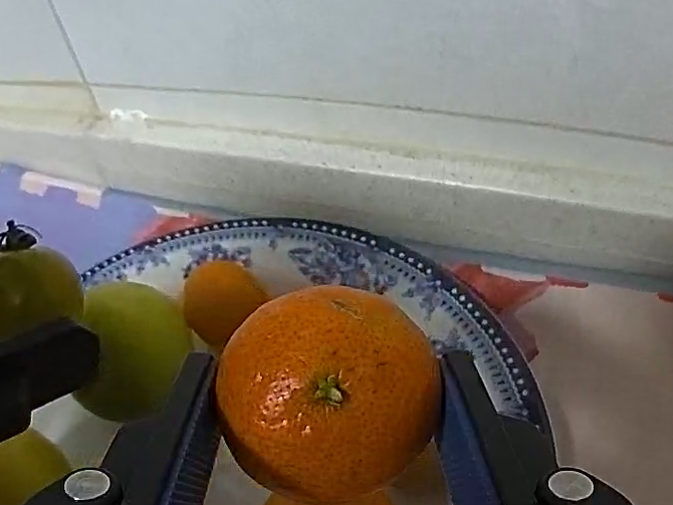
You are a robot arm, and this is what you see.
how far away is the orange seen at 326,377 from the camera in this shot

Depth: 97 millimeters.

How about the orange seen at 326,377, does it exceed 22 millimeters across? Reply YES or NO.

YES

